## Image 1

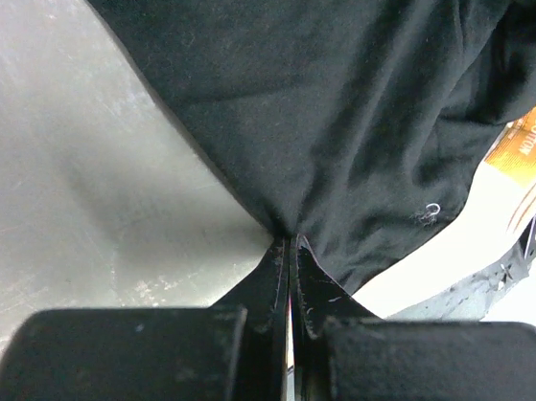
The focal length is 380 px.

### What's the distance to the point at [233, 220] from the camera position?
134mm

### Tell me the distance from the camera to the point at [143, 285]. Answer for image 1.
125mm

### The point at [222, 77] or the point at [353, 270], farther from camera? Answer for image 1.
the point at [353, 270]

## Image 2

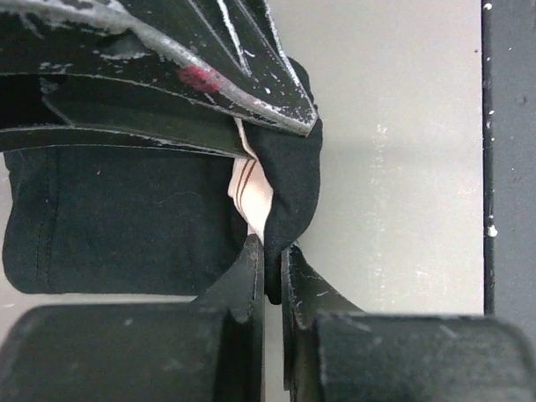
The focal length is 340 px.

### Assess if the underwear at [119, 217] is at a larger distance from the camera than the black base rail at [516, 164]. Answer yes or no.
yes

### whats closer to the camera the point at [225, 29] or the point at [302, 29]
the point at [225, 29]

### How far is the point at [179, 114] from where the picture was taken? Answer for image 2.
115mm

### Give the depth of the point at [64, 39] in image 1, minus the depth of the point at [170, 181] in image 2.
-80mm

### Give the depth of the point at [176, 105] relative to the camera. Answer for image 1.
104mm

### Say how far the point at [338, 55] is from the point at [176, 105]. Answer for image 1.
57mm

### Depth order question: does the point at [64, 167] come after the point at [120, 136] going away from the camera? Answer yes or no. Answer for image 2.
yes

